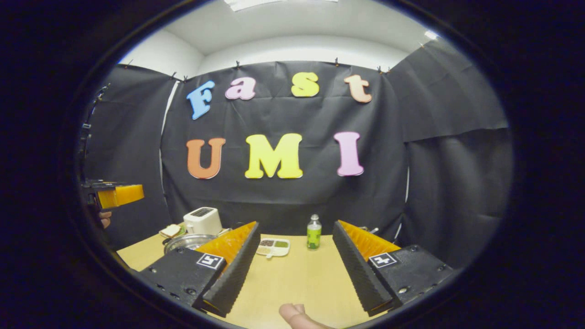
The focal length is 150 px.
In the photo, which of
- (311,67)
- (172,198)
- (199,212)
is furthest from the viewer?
(311,67)

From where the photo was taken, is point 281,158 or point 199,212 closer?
point 199,212

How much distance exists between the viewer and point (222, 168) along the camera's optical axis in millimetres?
878

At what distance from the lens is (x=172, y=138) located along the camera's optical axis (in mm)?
790

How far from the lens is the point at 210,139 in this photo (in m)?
0.870

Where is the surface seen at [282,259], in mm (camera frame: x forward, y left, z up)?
(515, 49, -446)

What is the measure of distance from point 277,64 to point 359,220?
147.4cm

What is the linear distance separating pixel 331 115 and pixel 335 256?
2.950 feet

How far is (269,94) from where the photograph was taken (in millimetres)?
923

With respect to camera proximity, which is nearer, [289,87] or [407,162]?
[407,162]

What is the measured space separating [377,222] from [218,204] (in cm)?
107.9

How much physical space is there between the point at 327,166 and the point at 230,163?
611 millimetres

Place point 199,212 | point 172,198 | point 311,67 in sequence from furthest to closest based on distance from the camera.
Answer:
point 311,67 → point 172,198 → point 199,212

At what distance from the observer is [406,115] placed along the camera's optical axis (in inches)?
28.46

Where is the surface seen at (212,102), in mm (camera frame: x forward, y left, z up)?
(881, 610, 556)

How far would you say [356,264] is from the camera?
0.075m

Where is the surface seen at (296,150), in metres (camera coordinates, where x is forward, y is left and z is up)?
(0.898, -0.017, 0.124)

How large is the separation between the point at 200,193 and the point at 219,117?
0.605 m

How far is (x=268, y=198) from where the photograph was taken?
0.877 meters

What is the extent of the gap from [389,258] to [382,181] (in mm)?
918

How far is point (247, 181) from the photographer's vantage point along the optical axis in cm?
88.7

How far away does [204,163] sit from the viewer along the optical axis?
2.792ft

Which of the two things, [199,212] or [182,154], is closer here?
[199,212]
